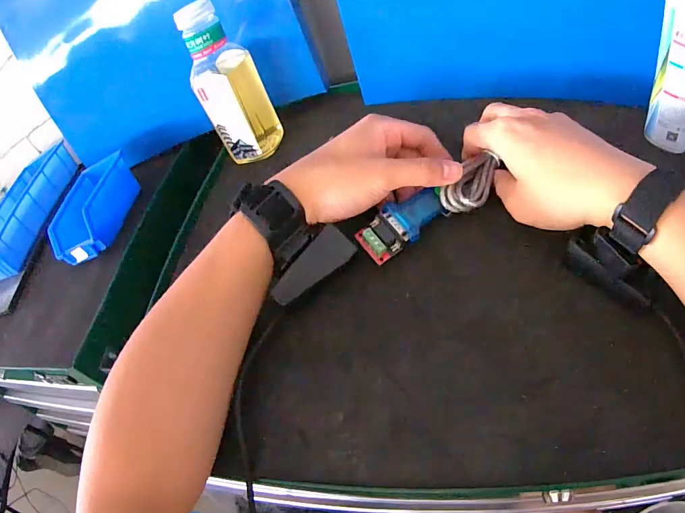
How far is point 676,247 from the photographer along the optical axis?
17.8cm

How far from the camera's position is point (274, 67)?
49.2cm

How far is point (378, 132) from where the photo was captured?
0.32 metres

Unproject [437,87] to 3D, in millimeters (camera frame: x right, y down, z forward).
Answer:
(97, -194, 433)

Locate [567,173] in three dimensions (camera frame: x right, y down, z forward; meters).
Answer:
(0.141, -0.058, 0.236)

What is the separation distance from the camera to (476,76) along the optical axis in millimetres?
413

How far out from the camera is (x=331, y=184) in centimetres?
29.9

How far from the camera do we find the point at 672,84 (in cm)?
25.9

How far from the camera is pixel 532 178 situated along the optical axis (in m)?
0.25

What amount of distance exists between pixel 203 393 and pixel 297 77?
0.39 meters

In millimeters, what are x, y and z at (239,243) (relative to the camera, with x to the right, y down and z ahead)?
(-71, -10, 280)

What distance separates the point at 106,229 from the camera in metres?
0.49

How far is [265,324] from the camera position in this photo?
0.30 m
